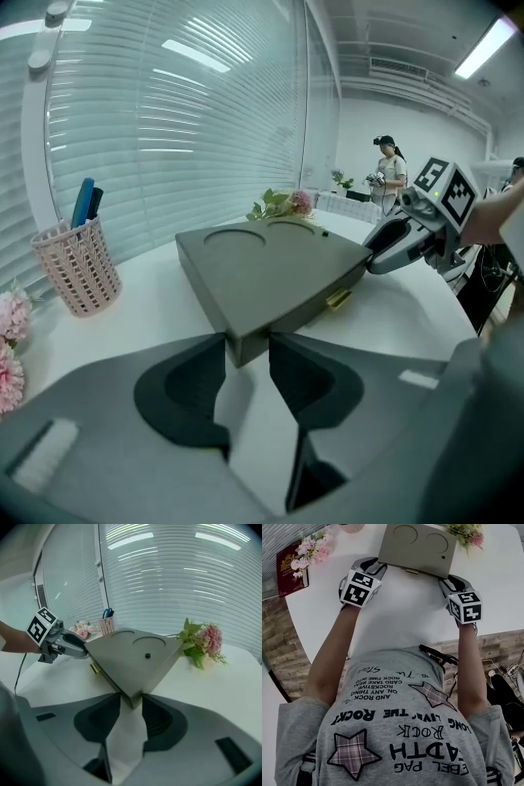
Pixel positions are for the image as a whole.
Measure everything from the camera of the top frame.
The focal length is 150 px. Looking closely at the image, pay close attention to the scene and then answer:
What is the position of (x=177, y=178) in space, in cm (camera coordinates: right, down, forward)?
(-17.3, -17.4, 26.7)

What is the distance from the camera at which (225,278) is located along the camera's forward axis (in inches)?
5.18

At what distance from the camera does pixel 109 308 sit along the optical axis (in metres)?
0.13

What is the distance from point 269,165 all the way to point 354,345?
2.137 feet

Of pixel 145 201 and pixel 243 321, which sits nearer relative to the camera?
pixel 243 321

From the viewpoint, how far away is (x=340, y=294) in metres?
0.16

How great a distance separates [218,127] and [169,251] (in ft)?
1.07

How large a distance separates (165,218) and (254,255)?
23.4 cm

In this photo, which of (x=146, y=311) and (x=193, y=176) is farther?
(x=193, y=176)

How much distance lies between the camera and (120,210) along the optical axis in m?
0.19

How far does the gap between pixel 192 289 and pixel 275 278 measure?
4.44 inches

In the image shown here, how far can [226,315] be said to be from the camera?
0.10 metres

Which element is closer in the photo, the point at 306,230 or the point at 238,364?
the point at 238,364

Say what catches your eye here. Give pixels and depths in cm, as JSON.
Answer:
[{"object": "latch", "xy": [339, 299], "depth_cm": 16.2}]

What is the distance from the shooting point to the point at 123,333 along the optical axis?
0.11m

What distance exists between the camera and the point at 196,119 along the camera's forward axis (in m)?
0.24

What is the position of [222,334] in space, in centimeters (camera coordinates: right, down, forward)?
(-2.7, 5.0, 9.7)

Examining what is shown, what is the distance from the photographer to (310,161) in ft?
3.48
